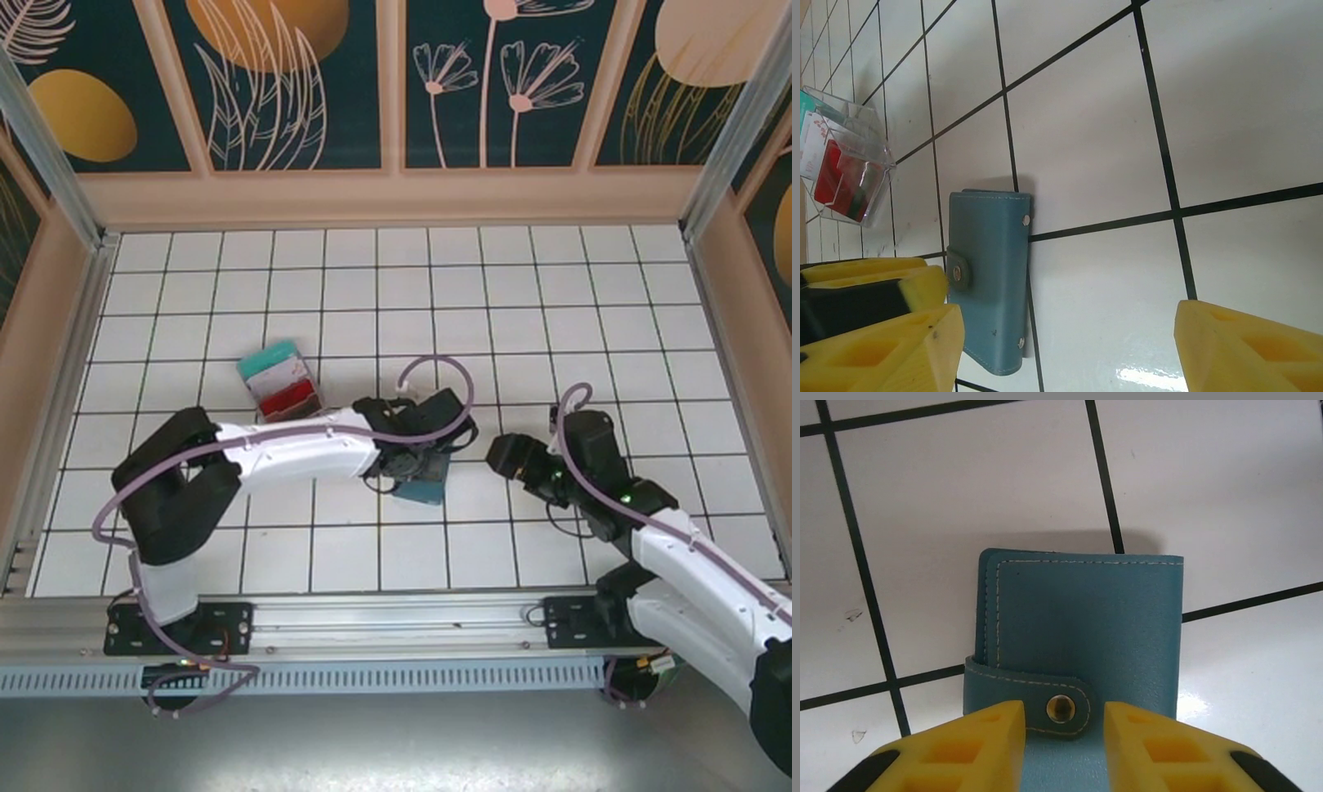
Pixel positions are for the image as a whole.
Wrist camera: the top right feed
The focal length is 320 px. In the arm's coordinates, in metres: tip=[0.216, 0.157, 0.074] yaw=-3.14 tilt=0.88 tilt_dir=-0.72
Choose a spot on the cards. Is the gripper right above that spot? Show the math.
Cards: at (837, 175)
Where the gripper would land: (1166, 283)
Gap right in the image ≈ -0.327 m
Gap up in the image ≈ 0.080 m
Image right, in the arm's axes = (cos(yaw), sin(yaw)) = (cos(-3.14), sin(-3.14)) = (-1.000, -0.002)
Image up, in the arm's axes = (-sin(yaw), cos(yaw)) = (0.002, -1.000)
Move = gap right × image right + gap up × image up = -0.327 × (-1.000, -0.002) + 0.080 × (0.002, -1.000) = (0.327, -0.079) m
Goal = tip + move = (0.216, 0.157) + (0.327, -0.079) = (0.543, 0.078) m
Distance to move = √(0.327² + (-0.079)²) = 0.336 m
Lined up (within 0.02 m)? 0.336 ≥ 0.02, so no
